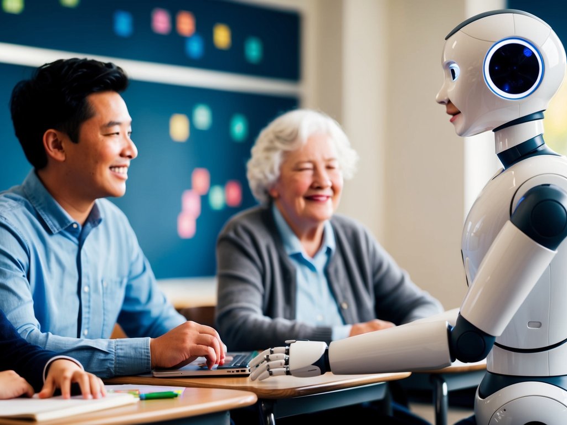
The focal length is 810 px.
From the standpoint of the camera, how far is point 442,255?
5107mm

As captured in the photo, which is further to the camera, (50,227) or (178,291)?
(178,291)

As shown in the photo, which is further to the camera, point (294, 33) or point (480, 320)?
point (294, 33)

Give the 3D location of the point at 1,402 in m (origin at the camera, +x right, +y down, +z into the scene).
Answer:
(-0.50, 0.34, 1.43)

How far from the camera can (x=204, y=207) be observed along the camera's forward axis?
16.2 ft

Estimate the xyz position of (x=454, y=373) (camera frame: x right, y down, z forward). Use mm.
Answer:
(459, 431, 2161)

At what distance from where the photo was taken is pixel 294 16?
5.32 m

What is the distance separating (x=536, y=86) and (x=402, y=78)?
3.69m

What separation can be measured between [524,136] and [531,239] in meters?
0.28

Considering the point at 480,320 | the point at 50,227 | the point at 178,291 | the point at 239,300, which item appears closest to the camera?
the point at 480,320

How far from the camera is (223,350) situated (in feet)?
6.22

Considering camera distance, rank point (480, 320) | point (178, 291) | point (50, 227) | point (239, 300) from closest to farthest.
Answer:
point (480, 320) < point (50, 227) < point (239, 300) < point (178, 291)

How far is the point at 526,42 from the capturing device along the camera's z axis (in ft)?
5.32

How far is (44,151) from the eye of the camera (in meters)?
2.24

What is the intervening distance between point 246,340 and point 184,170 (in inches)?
97.9

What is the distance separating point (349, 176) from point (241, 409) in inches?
45.2

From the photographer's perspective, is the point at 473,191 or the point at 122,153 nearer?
the point at 122,153

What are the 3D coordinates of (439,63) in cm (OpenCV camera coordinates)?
(97, -93, 503)

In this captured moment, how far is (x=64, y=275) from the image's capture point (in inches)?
84.7

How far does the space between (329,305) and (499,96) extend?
4.23ft

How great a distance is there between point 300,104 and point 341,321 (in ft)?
9.41

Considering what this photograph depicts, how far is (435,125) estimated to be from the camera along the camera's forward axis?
5.10m

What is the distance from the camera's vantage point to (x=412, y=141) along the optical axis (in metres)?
5.22
